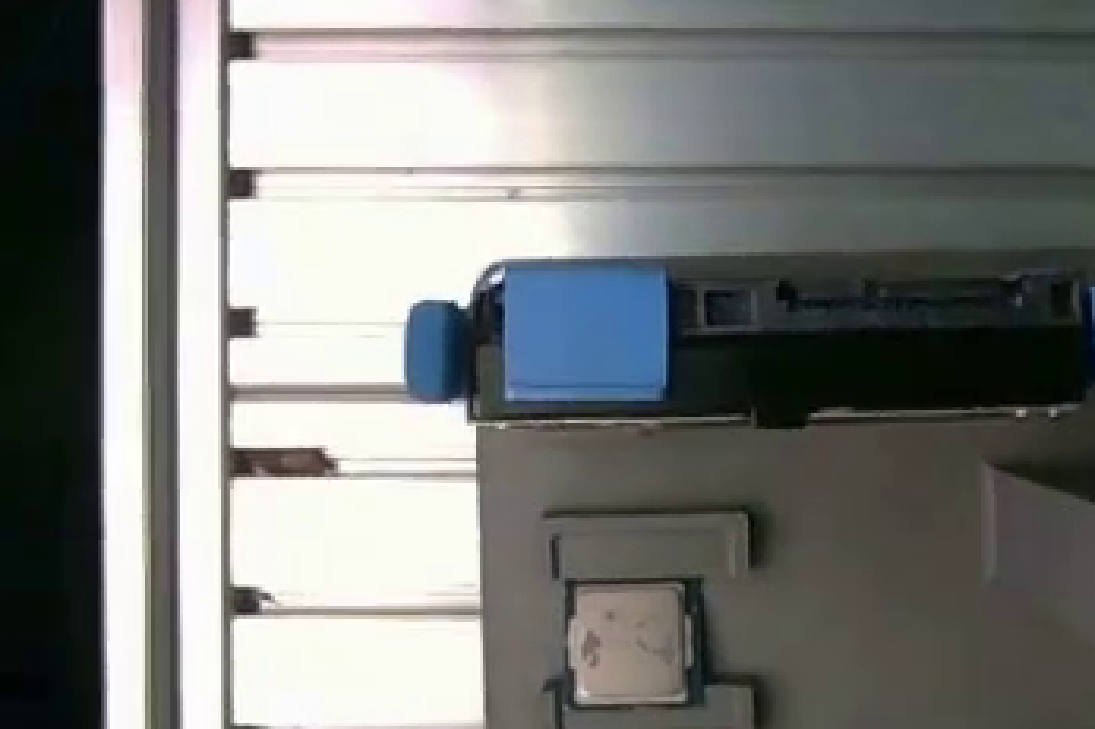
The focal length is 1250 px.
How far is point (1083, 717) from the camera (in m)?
0.353
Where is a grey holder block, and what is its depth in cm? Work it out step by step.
Location: (591, 544)
Edges: (547, 545), (749, 545)
Size in the image = 749 - 547 = 202 px
Physical size: about 5.5 cm
Distance = focal length * physical size / size in the image = 1250 * 5.5 / 202 = 34.0 cm
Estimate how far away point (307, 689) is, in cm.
35.7
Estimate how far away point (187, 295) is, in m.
0.354
